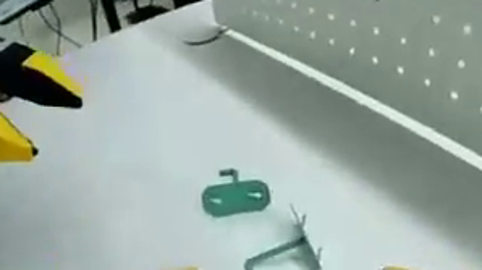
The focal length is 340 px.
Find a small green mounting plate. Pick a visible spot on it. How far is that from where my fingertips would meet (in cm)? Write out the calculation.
Where the fingertips would meet: pixel (318, 252), depth ≈ 12.8 cm
Small green mounting plate: pixel (232, 198), depth ≈ 21.3 cm
Ahead = object depth - fingertip depth = 21.3 - 12.8 = 8.5 cm
Right of the fingertips ≈ -4.9 cm
Down from the fingertips ≈ -0.1 cm
Distance = √(ahead² + right² + down²) = √(8.5² + (-4.9)² + (-0.1)²) = 9.8 cm
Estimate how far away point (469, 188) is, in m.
0.217
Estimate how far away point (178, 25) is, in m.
0.537
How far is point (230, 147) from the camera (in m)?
0.277
